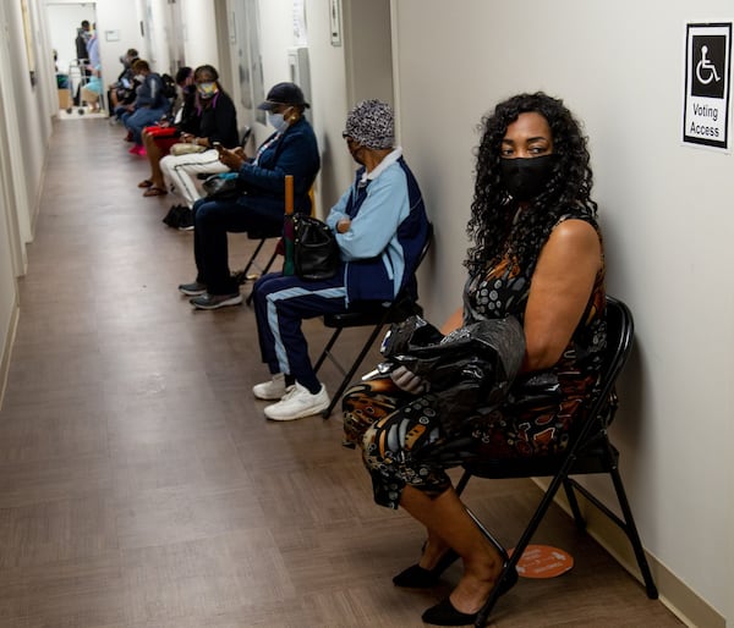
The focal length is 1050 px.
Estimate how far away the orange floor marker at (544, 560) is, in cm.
330.1
